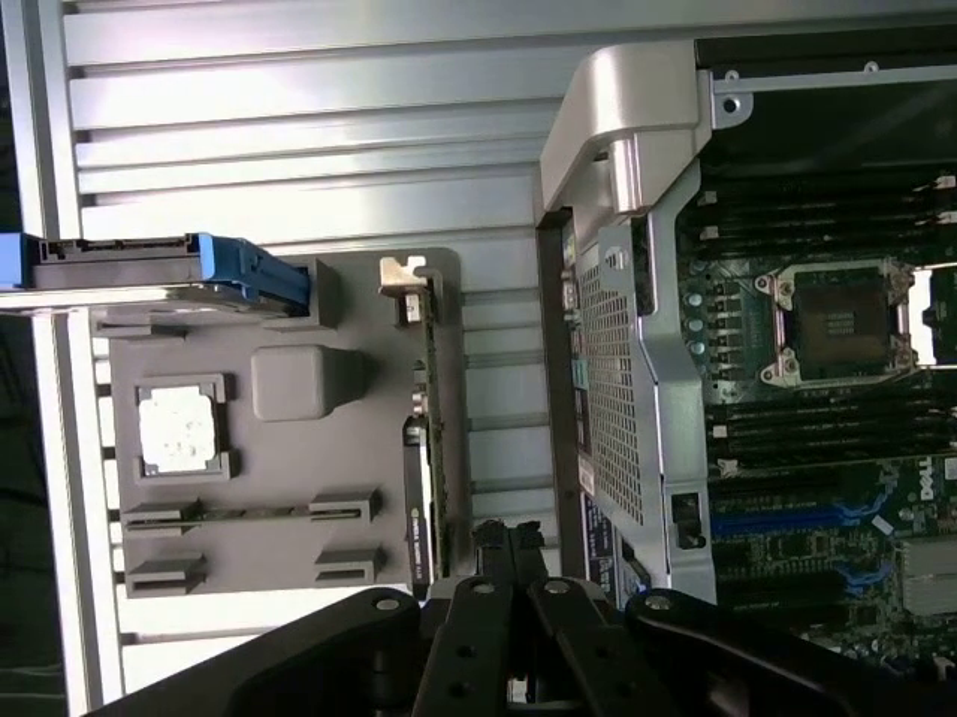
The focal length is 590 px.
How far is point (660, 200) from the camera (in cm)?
22.0
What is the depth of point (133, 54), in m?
0.370
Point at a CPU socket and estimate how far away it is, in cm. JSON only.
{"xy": [839, 312], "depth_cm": 35.7}
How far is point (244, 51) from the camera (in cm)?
37.0
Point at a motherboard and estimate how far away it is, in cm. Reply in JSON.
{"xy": [818, 280], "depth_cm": 35.7}
